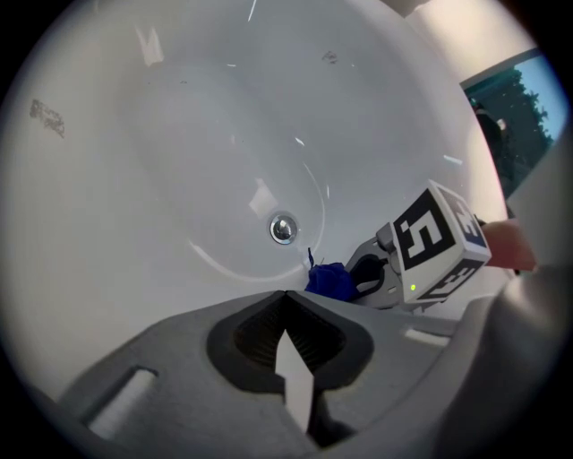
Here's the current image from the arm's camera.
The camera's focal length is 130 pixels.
the cloth near column 331, row 279 vs the spot at column 312, row 160, which is further away spot at column 312, row 160
Who is nearer to the camera, the spot at column 346, row 216 or the spot at column 311, row 311? spot at column 311, row 311
Depth to the spot at column 319, row 164, please. (in inches) Roughly is fine. 13
What's the camera depth reading for the spot at column 340, row 329 (inches)? Roughly is fine. 2
Let me know the depth of the spot at column 281, row 218. (in inches) Roughly is fine. 12
